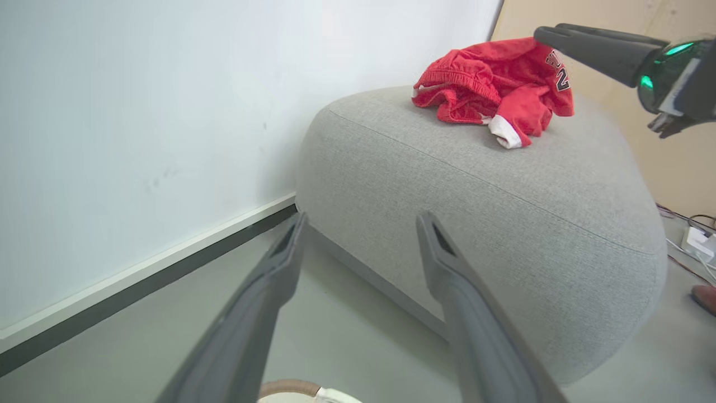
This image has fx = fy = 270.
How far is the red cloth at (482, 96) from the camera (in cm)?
38.4
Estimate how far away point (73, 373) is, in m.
0.34
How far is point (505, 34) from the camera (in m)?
1.11
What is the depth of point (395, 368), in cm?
44.0
